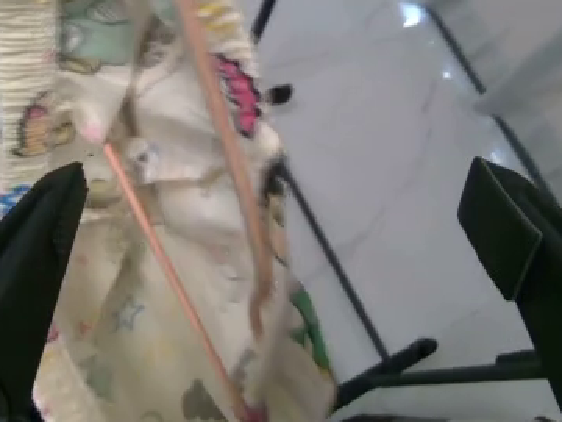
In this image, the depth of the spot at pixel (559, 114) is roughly 1.41 m.
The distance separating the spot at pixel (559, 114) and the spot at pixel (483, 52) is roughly 0.28 m.
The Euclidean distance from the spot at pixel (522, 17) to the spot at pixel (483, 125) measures 0.30 m.
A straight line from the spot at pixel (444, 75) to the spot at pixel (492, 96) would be 0.15 m long.
